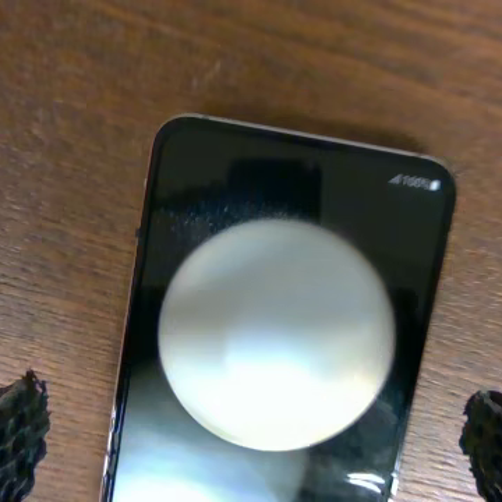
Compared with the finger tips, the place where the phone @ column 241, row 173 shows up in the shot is higher.
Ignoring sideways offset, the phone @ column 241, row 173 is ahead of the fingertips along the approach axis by 3.3 cm.
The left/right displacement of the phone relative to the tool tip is 0.5 cm to the left.
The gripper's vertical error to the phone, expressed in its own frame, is 4.2 cm up.
